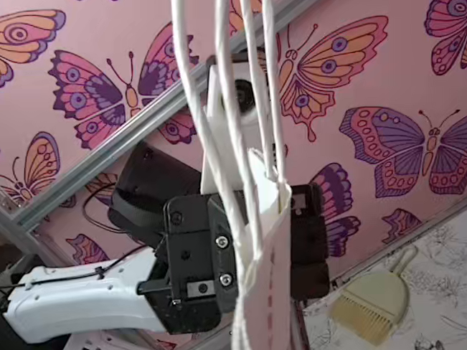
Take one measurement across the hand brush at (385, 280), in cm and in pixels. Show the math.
Real span: about 14.8 cm
Opposite edges: (354, 332), (405, 249)
Span in the image = sqrt((405 - 354)^2 + (332 - 249)^2) = 97 px
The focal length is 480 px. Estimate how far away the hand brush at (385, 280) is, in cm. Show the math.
Distance from the camera = focal length * real span / span in the image = 480 * 14.8 / 97 = 73.2 cm
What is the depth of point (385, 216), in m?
0.828
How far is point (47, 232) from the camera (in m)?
0.823
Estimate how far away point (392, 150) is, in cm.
77.5
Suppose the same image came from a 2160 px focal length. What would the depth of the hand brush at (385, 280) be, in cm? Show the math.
Distance from the camera = focal length * real span / span in the image = 2160 * 14.8 / 97 = 329.6 cm
